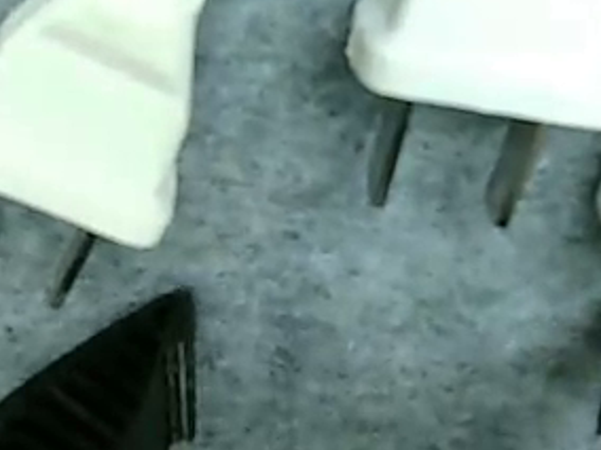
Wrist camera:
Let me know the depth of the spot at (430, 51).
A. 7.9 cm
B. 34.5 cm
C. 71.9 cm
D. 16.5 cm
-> A
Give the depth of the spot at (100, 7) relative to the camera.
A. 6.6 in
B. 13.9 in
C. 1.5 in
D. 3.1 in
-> D
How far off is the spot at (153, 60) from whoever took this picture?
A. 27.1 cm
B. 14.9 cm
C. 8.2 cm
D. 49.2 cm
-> C
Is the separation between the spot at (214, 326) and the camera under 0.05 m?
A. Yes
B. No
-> B
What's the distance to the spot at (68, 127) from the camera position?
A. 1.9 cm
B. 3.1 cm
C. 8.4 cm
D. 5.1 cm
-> C
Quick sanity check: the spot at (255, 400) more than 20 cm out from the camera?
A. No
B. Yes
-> A
